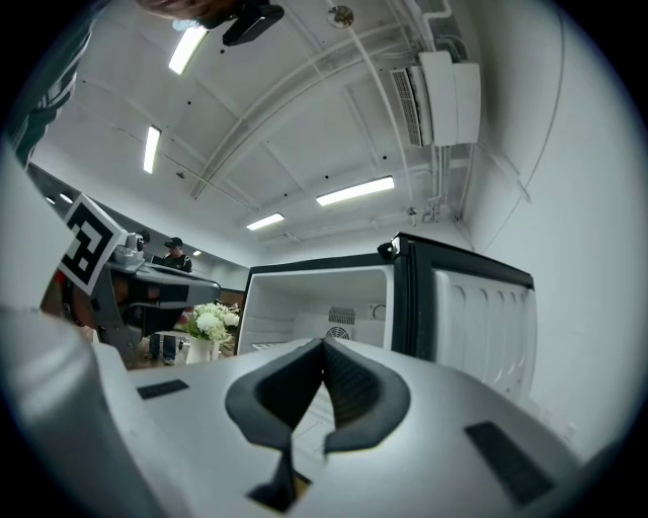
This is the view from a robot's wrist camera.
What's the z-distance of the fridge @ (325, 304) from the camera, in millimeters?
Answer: 496 millimeters.
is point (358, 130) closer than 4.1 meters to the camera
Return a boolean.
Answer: True
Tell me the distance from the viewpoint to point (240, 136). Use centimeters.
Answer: 188.5 centimeters.
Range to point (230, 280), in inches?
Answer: 192.4 inches.
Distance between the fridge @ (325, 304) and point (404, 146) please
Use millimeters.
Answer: 2479 millimeters.
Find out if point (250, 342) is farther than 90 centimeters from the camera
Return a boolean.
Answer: False
